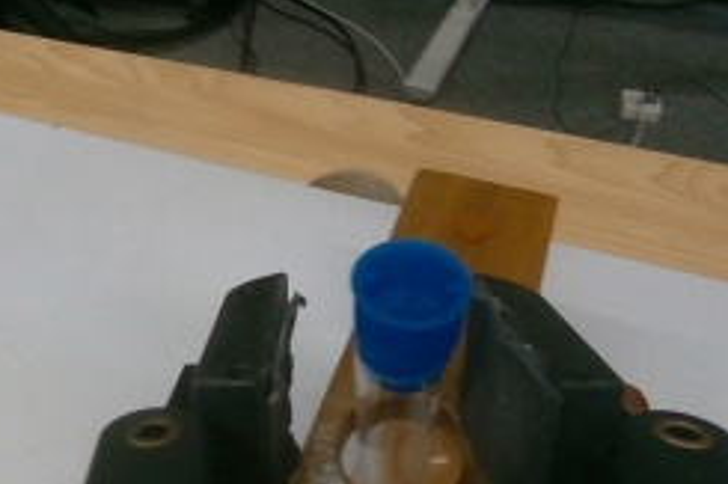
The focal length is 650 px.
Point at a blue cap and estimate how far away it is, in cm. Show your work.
Pixel: (408, 277)
Edge pixels: (411, 242), (411, 390)
Apparent size = 390 - 242 = 148 px
Physical size ~ 1.8 cm
Depth = focal length * physical size / apparent size = 650 * 1.8 / 148 = 7.9 cm
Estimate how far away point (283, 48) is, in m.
1.55
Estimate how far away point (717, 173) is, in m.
0.31
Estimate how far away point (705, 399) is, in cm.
21.2
